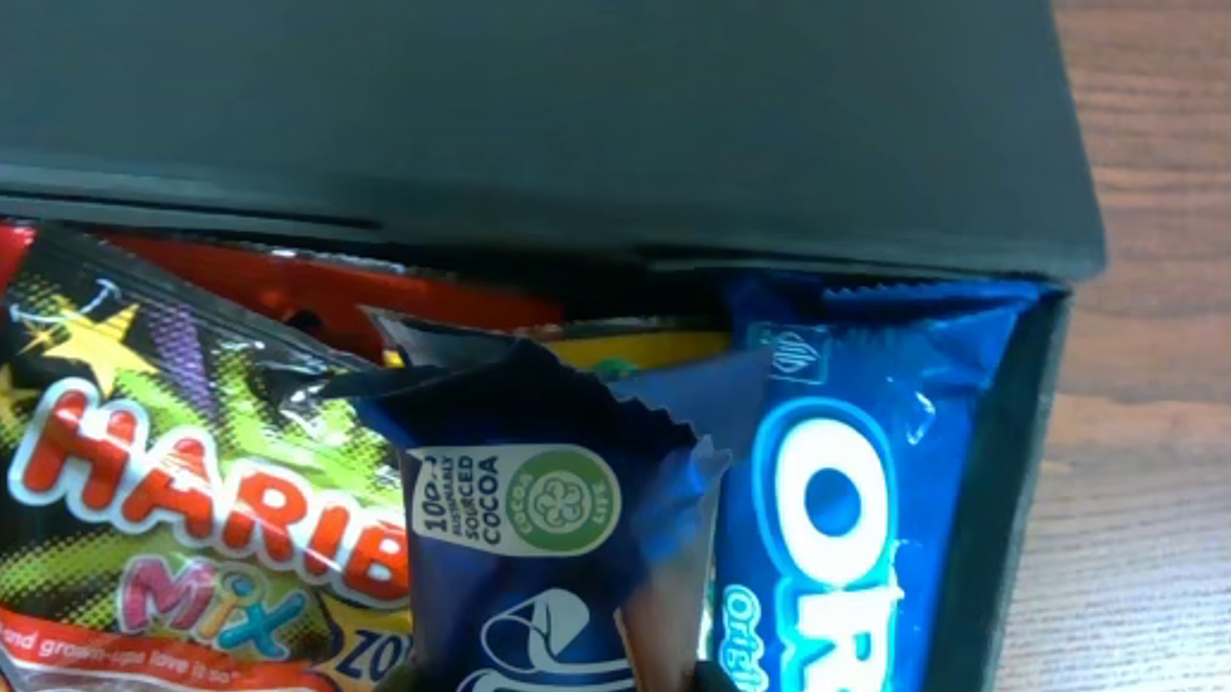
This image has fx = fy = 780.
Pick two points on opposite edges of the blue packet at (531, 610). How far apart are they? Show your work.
Actual size: about 3.0 cm
Edge pixels: (416, 637), (704, 570)
Size in pixels = sqrt((704 - 416)^2 + (637 - 570)^2) = 296 px
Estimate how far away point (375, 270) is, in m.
0.16
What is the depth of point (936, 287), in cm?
13.2
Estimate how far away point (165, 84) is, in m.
0.10
